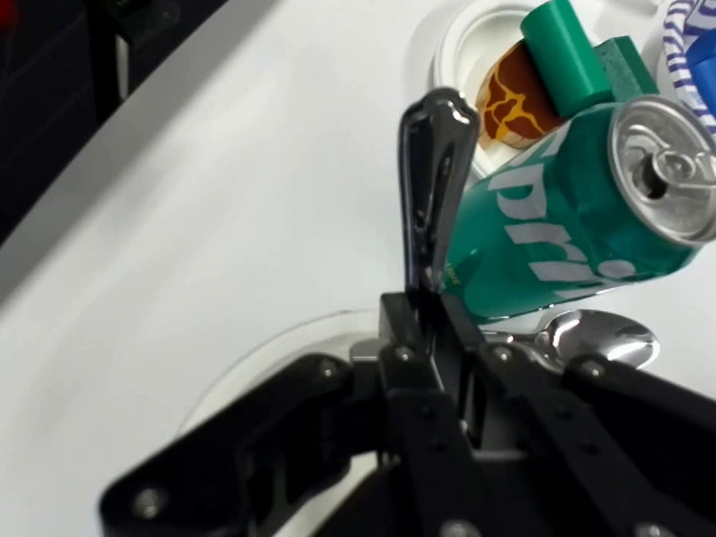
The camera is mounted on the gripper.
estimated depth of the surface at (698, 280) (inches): 15
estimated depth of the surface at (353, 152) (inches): 12
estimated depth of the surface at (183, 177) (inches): 10
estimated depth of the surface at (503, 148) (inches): 13
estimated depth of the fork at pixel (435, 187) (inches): 6
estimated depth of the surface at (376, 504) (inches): 3
